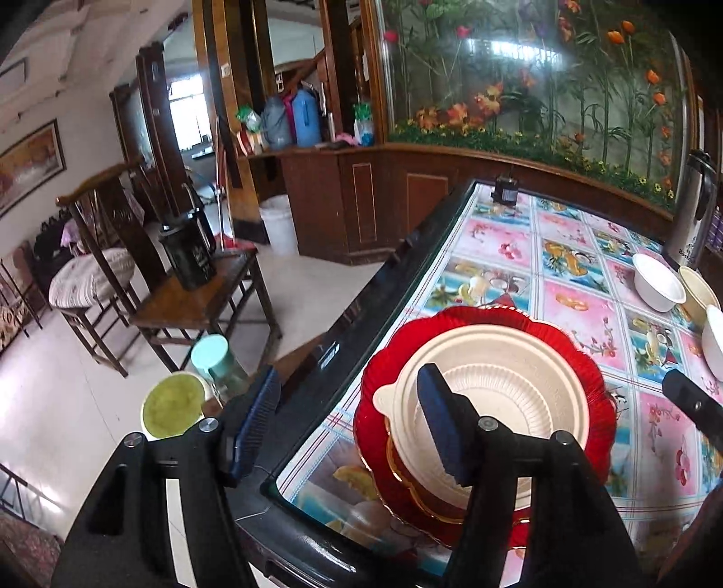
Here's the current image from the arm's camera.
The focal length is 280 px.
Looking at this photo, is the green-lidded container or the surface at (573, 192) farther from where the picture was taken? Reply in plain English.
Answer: The surface at (573, 192) is further.
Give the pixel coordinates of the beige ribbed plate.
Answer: (497, 394)
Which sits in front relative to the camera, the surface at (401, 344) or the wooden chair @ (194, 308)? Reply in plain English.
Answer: The surface at (401, 344) is closest.
